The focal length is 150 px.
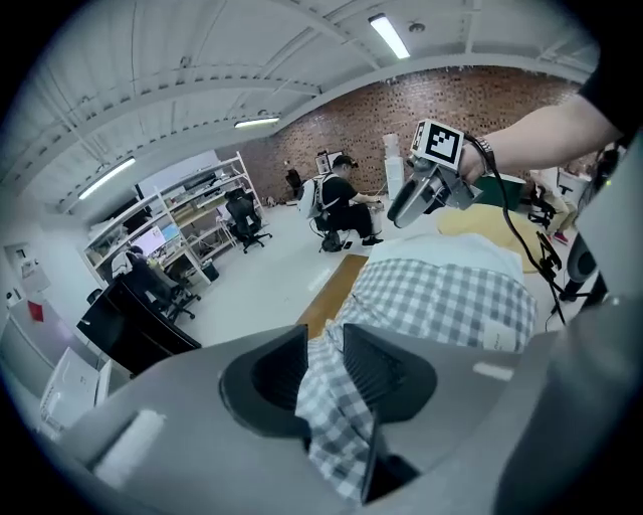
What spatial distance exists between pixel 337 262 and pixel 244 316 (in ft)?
3.778

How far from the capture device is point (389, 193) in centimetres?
282.7

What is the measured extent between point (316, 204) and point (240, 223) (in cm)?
154.3

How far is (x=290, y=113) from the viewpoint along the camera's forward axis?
3.140m

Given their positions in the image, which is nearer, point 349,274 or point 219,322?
point 349,274

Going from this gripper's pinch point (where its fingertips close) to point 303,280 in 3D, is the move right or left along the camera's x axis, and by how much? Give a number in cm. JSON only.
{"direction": "left", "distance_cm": 19.6}

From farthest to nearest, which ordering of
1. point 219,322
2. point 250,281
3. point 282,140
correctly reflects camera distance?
1. point 282,140
2. point 250,281
3. point 219,322

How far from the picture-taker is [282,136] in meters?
3.751

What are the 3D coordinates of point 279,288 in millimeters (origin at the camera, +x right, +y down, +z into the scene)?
(-454, 394, 1614)

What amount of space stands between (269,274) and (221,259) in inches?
61.18

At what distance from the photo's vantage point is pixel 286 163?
427.1 centimetres

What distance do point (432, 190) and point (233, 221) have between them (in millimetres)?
2835

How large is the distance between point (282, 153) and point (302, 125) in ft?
3.766

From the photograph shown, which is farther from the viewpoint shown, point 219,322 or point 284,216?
point 284,216

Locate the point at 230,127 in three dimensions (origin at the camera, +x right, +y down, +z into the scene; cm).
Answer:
(-215.1, -296.8, 268.0)

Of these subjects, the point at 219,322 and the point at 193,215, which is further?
the point at 193,215

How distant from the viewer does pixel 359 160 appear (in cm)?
312.3

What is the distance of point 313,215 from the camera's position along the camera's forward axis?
159.2 centimetres

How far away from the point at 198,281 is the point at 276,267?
62.60 inches

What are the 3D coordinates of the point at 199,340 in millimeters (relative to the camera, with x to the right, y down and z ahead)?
(-1262, 916, 1195)

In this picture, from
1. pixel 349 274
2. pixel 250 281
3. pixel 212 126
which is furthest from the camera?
pixel 212 126

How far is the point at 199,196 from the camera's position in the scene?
2536mm

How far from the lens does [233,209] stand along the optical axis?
86.88 inches

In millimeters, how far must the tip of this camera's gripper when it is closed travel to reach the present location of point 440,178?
260

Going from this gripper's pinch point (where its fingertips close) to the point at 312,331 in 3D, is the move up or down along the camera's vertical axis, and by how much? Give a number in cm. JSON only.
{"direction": "down", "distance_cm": 15.0}

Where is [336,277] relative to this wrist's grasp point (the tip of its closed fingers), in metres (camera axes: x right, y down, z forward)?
(0.042, 0.031, 0.402)

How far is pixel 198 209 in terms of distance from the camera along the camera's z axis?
2.411 metres
